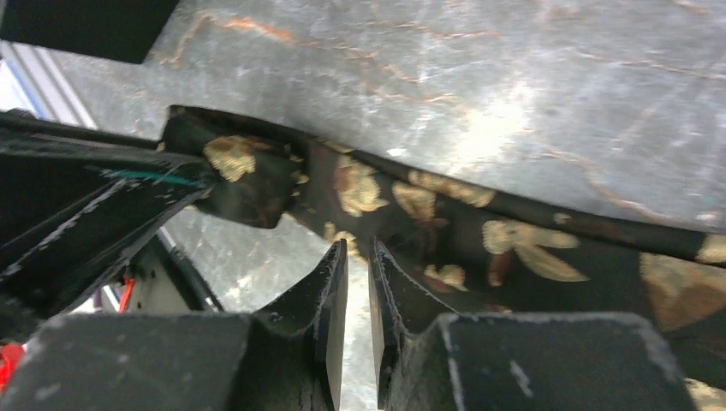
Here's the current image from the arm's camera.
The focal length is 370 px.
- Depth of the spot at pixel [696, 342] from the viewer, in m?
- 0.104m
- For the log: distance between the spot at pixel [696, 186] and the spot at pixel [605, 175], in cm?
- 2.3cm
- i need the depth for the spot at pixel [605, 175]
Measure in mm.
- 121mm
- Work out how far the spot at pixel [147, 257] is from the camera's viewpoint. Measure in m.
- 0.275m
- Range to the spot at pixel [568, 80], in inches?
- 4.8in
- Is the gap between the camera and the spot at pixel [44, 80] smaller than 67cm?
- yes
